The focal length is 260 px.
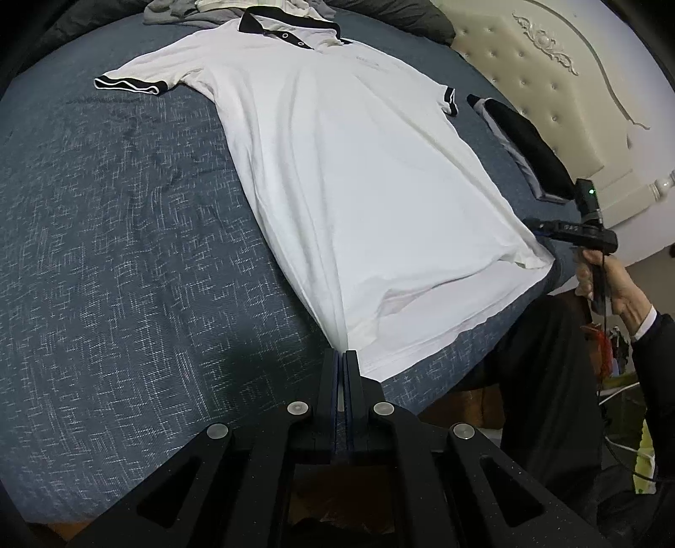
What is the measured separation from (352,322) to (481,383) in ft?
1.20

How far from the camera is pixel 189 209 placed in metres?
0.19

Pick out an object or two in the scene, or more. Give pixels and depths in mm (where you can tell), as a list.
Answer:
- cream tufted headboard [561,89]
- white polo shirt [346,169]: 257 mm
- blue bed cover [106,236]

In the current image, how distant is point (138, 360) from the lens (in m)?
0.13

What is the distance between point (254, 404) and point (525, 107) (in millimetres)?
1232

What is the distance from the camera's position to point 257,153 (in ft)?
0.70

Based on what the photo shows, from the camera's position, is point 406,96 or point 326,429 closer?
point 326,429

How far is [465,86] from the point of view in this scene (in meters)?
0.56

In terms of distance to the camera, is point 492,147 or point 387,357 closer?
point 387,357

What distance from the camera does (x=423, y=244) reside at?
10.18 inches

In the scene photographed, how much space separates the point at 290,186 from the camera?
0.703 ft

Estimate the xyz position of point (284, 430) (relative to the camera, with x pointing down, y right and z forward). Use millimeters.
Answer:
(43, -16, 66)

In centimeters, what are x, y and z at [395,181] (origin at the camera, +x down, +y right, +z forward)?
(-12.1, 6.6, 27.8)

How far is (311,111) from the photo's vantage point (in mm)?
261

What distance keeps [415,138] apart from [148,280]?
0.37 metres

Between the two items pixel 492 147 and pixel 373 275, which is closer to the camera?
pixel 373 275

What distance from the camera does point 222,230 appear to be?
193 millimetres

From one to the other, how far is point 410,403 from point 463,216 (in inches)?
9.52
